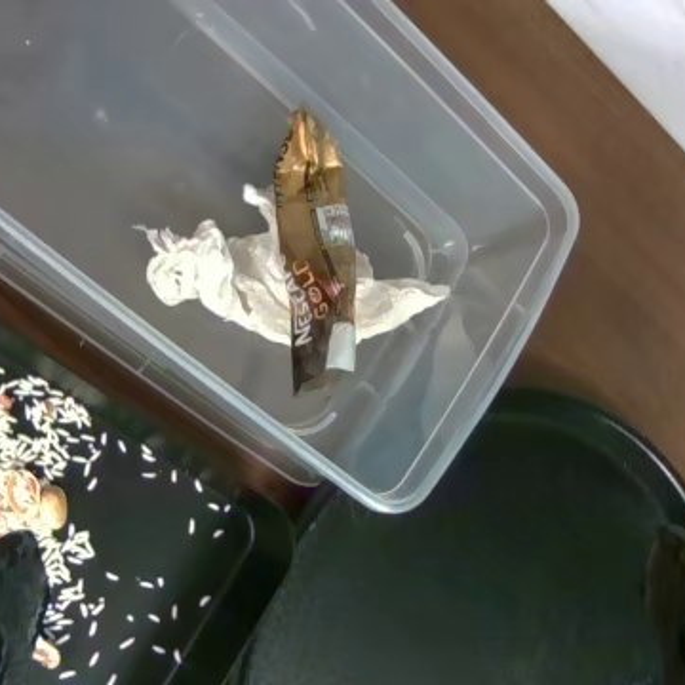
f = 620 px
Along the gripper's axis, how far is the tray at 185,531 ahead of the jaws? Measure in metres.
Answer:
Roughly 0.166 metres.
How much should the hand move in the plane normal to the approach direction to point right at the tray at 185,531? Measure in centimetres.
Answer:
The gripper should go 8.3 centimetres left and 14.9 centimetres down.
